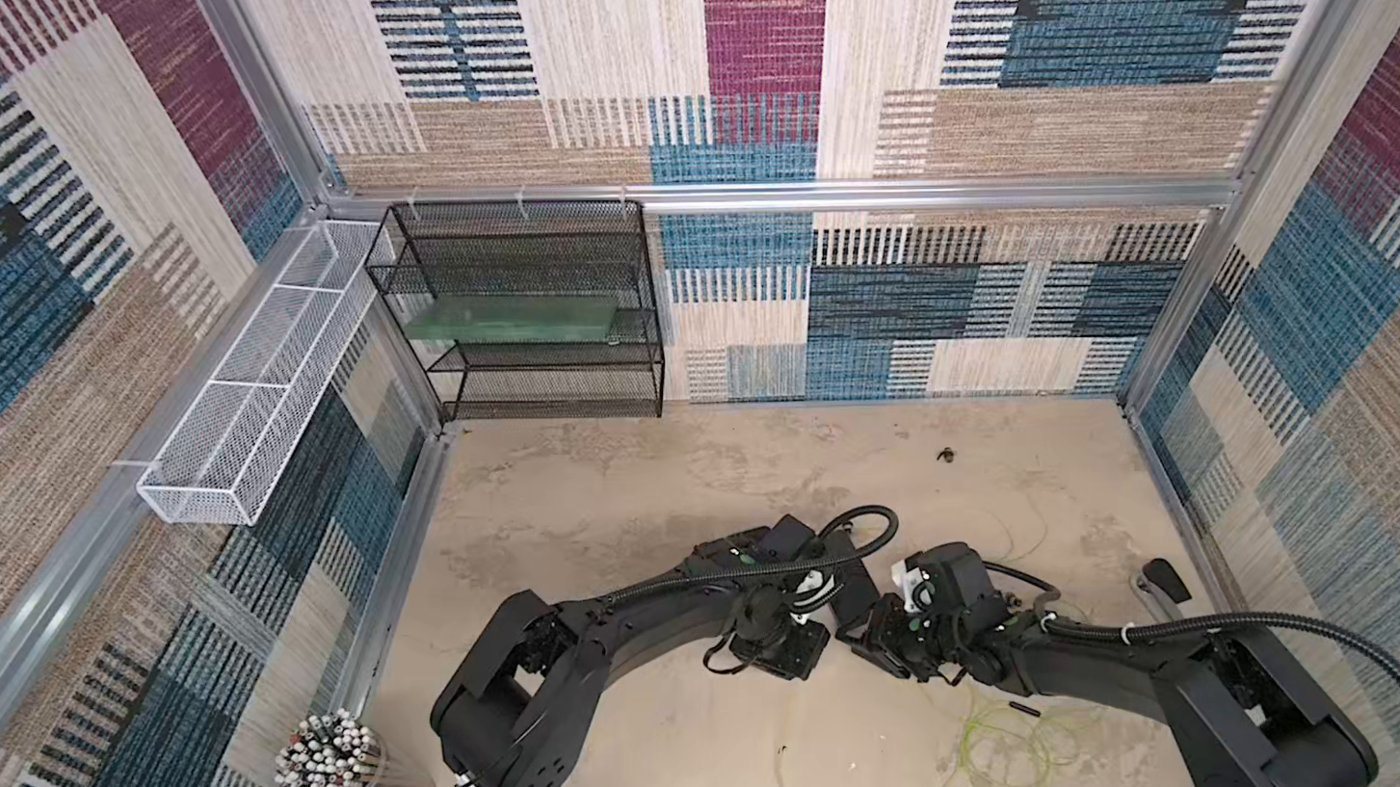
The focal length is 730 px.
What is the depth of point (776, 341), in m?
1.179
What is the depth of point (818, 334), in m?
1.172
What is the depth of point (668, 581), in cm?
61.5
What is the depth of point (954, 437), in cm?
119.3
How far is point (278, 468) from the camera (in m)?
0.715
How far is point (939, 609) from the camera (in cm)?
77.2
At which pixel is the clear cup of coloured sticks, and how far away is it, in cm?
(332, 762), 68.3 cm
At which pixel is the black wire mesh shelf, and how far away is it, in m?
(527, 309), 1.083 m
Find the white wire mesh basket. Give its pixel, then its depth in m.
(283, 385), 0.727 m
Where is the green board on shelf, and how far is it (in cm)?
(429, 318), 103.1 cm
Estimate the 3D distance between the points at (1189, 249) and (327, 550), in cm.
127.2
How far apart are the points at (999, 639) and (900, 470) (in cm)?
49.5
